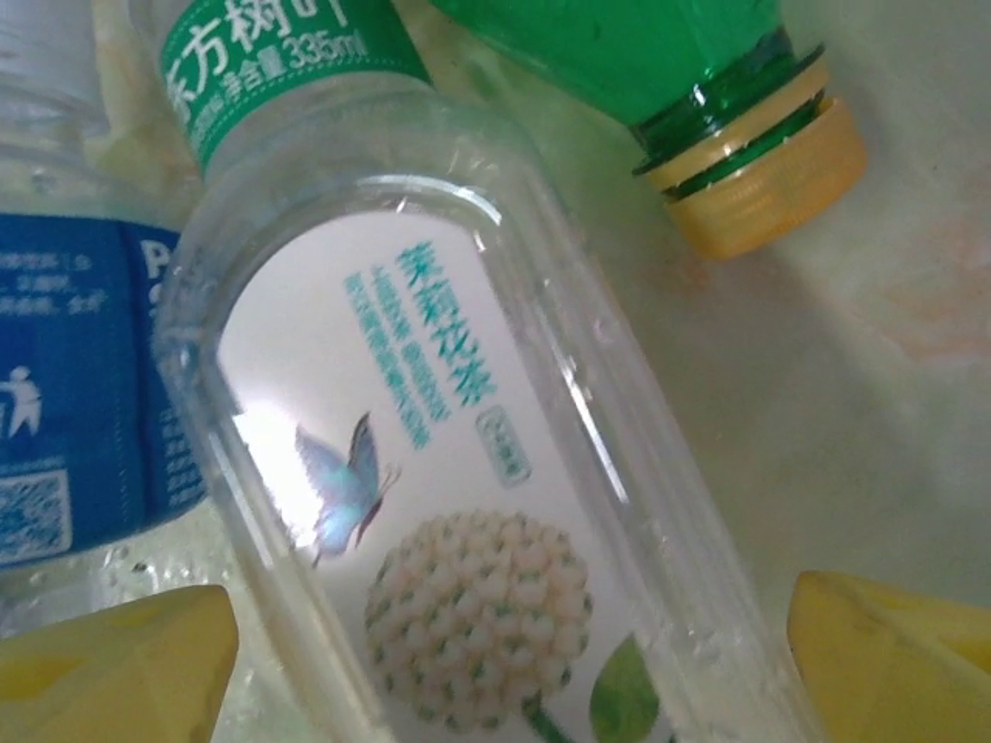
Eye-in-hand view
Q: How much should the claw move across and up or down to aim at the green bottle located at column 751, row 150? (in millimeters)
A: Slide 34 mm to the right and 65 mm up.
Q: To get the tool pointing straight at the blue label located at column 98, row 468, which way do I go and by how much? (in millimeters)
A: The move is 53 mm to the left and 29 mm up.
Q: In gripper-forward terms, how far away is the green bottle located at column 751, row 150 from the tips? (in millimeters)
A: About 21 mm, forward only.
Q: Are the gripper and the yellow cap located at column 731, row 217 aligned to within 40 mm? True or false?
A: false
Q: How far is the yellow cap located at column 731, row 217 in front of your fingers, counting only the gripper's forward direction? (in millimeters)
A: About 21 mm.
